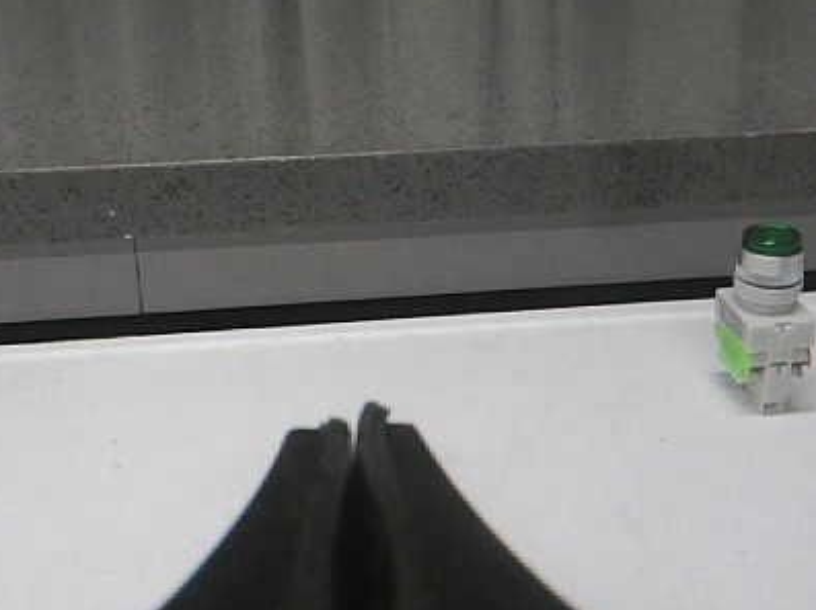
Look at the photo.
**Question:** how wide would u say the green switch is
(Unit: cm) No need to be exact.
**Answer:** approx. 4 centimeters

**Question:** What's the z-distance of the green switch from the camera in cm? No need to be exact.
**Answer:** approx. 43 centimeters

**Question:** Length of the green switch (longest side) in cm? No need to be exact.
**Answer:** approx. 8 centimeters

